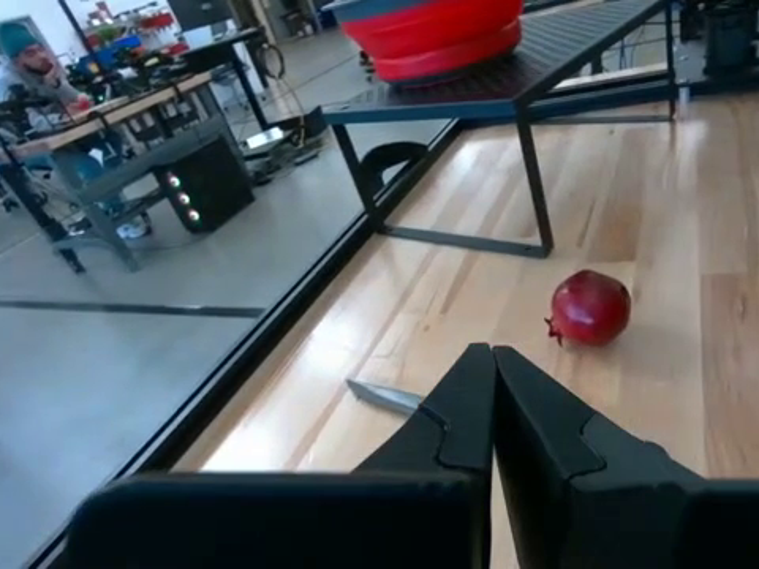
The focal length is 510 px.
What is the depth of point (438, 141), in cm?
72.8
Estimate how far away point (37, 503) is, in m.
1.706
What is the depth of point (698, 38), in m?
0.723
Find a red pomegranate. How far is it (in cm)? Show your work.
Pixel: (590, 307)
Opposite edges: (550, 304), (629, 311)
Size in pixels = √((629 − 550)² + (311 − 304)²) = 79 px
Real size ≈ 4.7 cm
Depth = focal length × real size ÷ size in pixels = 510 × 4.7 ÷ 79 = 30.3 cm
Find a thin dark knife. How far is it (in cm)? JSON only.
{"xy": [385, 395], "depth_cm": 33.9}
